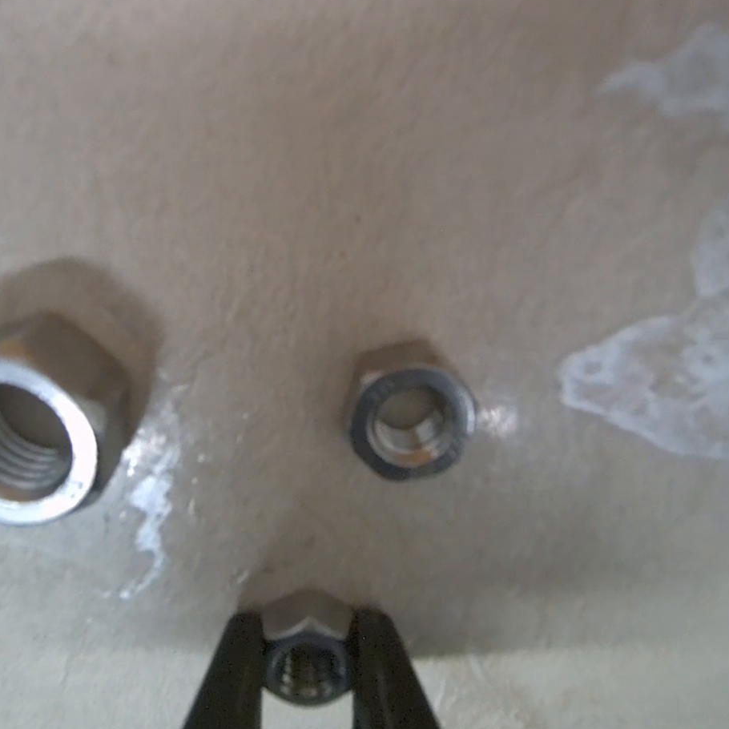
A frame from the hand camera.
What is the distance between the camera and the small nut near (x=411, y=408)? Tell me briefly.

Roughly 8.2 centimeters.

To pick up the small nut near (x=411, y=408), how wide is it across? Tell me briefly.

Something like 1.8 centimeters.

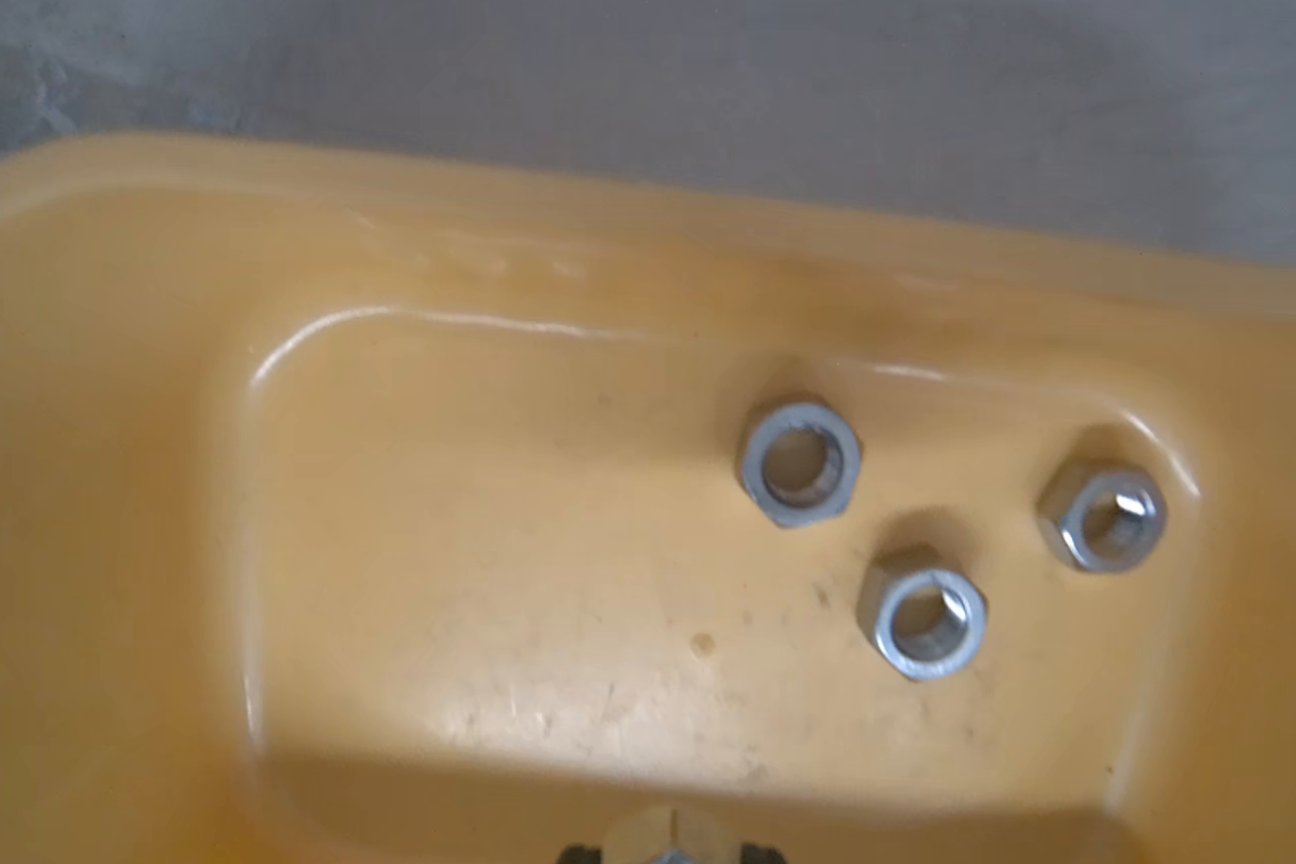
What is the distance between the camera and the larger nut near (x=672, y=857)? Tell me briefly.

Roughly 8.6 centimeters.

To pick up the large hex nut near (x=799, y=504), how wide is it across? Tell me briefly.

Something like 2.5 centimeters.

